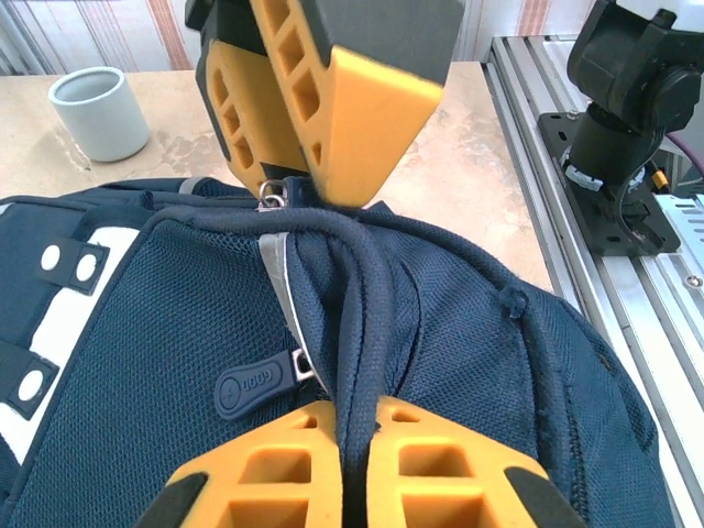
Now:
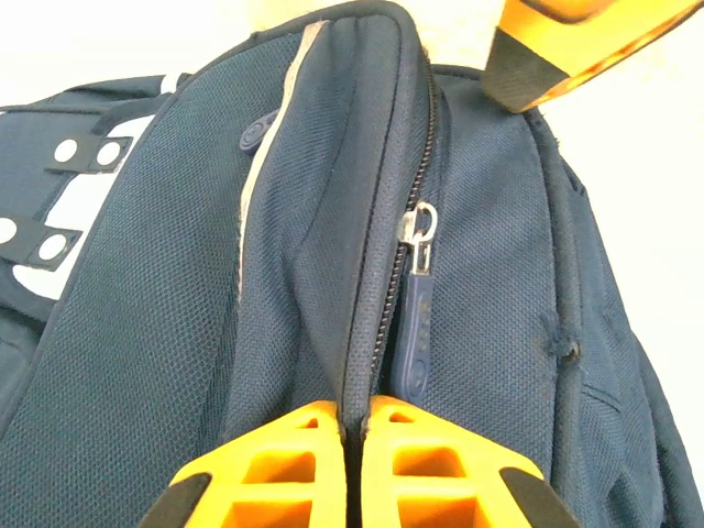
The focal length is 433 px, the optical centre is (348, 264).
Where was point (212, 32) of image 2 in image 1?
[39, 173]
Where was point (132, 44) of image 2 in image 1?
out of view
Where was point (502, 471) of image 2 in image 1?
on the gripper
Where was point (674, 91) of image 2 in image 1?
[447, 129]
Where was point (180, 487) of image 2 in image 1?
on the gripper
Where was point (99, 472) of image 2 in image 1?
out of view
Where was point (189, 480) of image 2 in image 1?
on the gripper
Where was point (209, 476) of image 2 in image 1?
on the gripper
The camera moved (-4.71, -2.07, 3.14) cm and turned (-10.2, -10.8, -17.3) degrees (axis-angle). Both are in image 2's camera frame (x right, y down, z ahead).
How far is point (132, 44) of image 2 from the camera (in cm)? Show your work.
Match in image 1: out of view, so can't triangulate
Depth by eye ≈ 44.9 cm
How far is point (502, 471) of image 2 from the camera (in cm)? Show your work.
Match in image 1: it moves with the camera, so can't triangulate
Depth by eye ≈ 6.2 cm
